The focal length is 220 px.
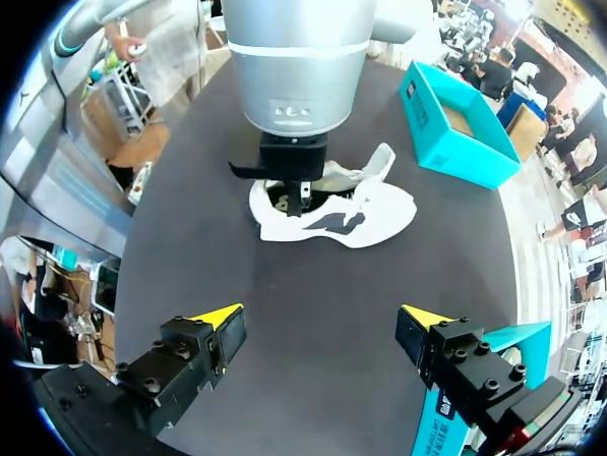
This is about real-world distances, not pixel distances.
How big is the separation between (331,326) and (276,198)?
0.227 metres

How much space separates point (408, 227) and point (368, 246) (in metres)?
0.100

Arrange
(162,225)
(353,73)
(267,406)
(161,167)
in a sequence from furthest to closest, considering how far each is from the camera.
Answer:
(161,167) > (162,225) > (267,406) > (353,73)

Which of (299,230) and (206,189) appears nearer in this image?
(299,230)

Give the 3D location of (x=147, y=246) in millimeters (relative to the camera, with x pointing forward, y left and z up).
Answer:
(352, 319, -36)

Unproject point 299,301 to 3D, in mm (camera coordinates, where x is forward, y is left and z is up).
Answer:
(336, 8, -120)

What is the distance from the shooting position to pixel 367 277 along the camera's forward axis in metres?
0.355

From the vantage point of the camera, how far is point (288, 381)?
285 millimetres

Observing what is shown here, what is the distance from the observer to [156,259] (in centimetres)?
34.5

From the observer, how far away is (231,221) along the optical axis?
38.0 centimetres

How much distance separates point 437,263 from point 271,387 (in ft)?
1.278

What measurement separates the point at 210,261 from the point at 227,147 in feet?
0.843

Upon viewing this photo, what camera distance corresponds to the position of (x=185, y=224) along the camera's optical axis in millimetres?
373

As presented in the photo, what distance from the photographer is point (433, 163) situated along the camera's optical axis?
430mm

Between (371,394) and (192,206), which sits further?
(192,206)

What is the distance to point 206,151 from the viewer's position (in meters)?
0.437

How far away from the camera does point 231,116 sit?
0.482 metres

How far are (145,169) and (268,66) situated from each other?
164.9 centimetres

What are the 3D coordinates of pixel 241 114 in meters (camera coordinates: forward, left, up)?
(0.485, 0.166, 0.292)

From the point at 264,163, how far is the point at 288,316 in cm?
23.8

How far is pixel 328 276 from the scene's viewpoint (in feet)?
1.158

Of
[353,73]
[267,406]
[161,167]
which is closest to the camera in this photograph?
[353,73]

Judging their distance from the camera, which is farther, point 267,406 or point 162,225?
point 162,225
